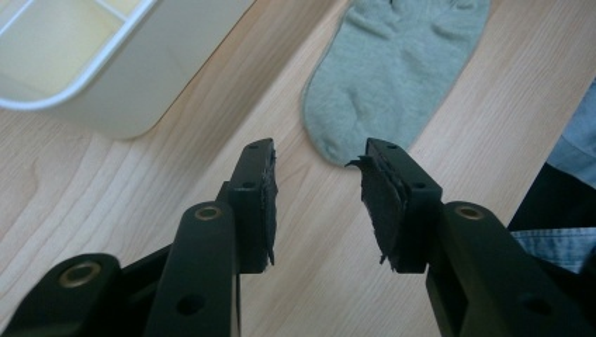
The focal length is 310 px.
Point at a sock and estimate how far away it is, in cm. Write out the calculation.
Location: (394, 63)
Endpoints: (331, 39), (443, 99)
Size in pixels = sqrt((443 - 331)^2 + (99 - 39)^2) = 127 px
Actual size: about 8.1 cm
Depth = focal length * actual size / size in pixels = 310 * 8.1 / 127 = 19.8 cm
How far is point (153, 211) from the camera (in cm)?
18.2
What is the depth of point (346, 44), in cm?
19.7
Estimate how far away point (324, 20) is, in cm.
20.4
